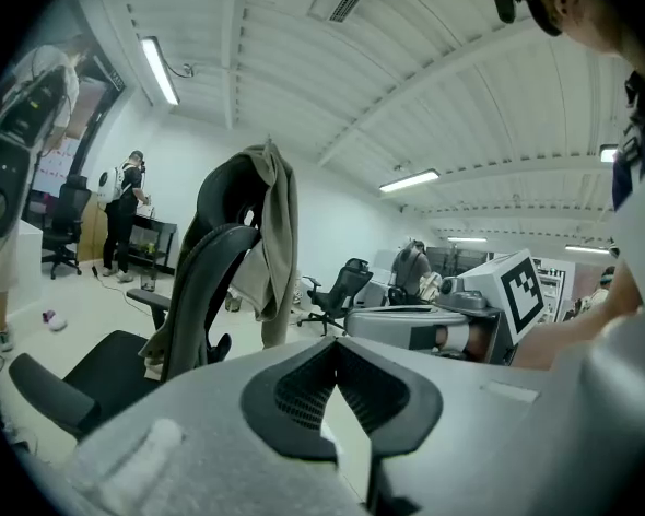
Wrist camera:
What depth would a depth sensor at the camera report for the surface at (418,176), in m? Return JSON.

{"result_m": 2.04}

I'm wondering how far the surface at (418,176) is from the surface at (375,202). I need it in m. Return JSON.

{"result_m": 1.62}

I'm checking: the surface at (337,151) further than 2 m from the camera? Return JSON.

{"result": true}

